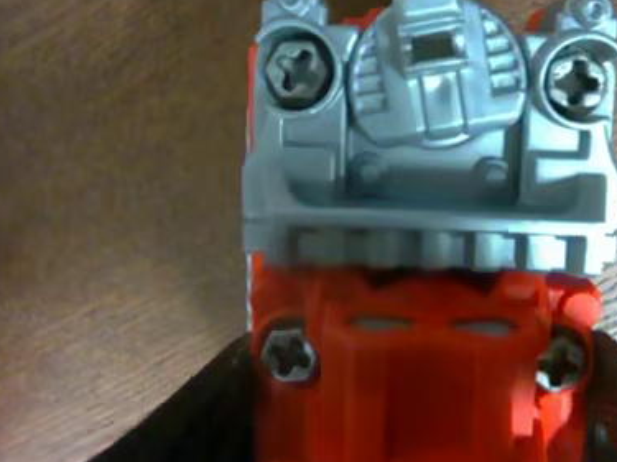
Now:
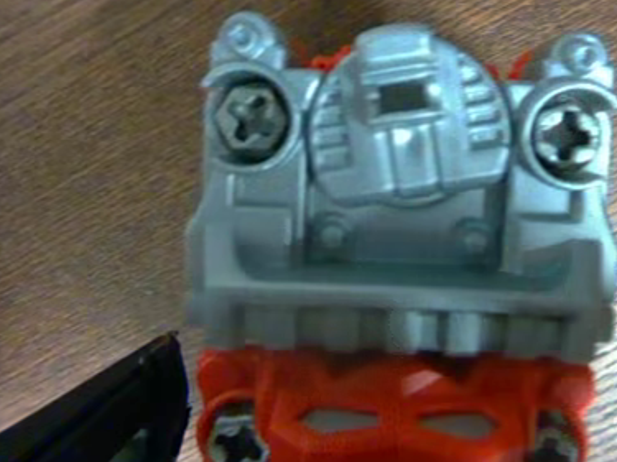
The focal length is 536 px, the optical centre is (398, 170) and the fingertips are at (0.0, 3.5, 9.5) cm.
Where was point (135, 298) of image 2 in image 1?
[158, 214]
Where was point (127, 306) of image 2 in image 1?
[150, 222]
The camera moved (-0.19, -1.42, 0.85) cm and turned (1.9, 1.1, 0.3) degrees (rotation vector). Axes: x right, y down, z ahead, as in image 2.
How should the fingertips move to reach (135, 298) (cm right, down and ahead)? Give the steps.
In image 1: (158, 214)
Lens distortion: small
Without the rotation = (158, 214) rotated by (-1.9, -1.1, -0.3) degrees = (145, 234)
Disparity in y = 234 - 298 = -64 px
Pixels from centre = 234 - 170 = 64 px
Depth = (focal length * move down - pixels from centre * move ahead) / disparity = (536 * (-1.42) - 64 * 0.85) / (-64) = (-761.12 - 54.4) / (-64) = -815.52 / (-64) = 12.7 cm
Right of the camera = (x - centre x) * depth / focal length = (135 - 398) * 12.7 / 536 = -6.2 cm
Down from the camera = (y - centre y) * depth / focal length = (298 - 170) * 12.7 / 536 = 3.0 cm
From the fingertips = (right, down, depth) - fingertips = (-6.2, 3.0, 12.7) - (0.0, 3.5, 9.5) = (-6.2, -0.5, 3.2) cm
Between the fingers? no
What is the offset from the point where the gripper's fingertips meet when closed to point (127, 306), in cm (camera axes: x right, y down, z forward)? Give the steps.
In image 1: (150, 222)
Lens distortion: small
Without the rotation = (150, 222) rotated by (-1.9, -1.1, -0.3) degrees = (137, 242)
Disparity in y = 242 - 306 = -64 px
Pixels from centre = 242 - 170 = 72 px
Depth = (focal length * move down - pixels from centre * move ahead) / disparity = (536 * (-1.42) - 72 * 0.85) / (-64) = (-761.12 - 61.2) / (-64) = -822.32 / (-64) = 12.8 cm
Right of the camera = (x - centre x) * depth / focal length = (127 - 398) * 12.8 / 536 = -6.5 cm
Down from the camera = (y - centre y) * depth / focal length = (306 - 170) * 12.8 / 536 = 3.2 cm
From the fingertips = (right, down, depth) - fingertips = (-6.5, 3.2, 12.8) - (0.0, 3.5, 9.5) = (-6.5, -0.3, 3.3) cm
Between the fingers? no
